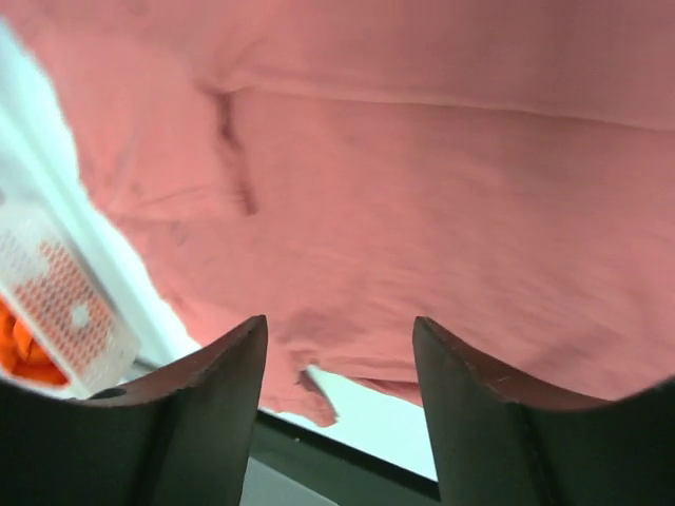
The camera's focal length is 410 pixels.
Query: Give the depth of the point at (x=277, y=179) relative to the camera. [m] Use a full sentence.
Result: From the lens, the point at (x=277, y=179) is about 0.283 m away.
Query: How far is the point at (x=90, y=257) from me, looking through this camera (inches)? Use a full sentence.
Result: Along the camera's viewing axis, the point at (x=90, y=257) is 21.7 in out.
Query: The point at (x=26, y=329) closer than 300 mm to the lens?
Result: No.
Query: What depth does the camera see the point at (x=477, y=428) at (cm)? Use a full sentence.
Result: The camera sees the point at (x=477, y=428) at a depth of 8.4 cm.
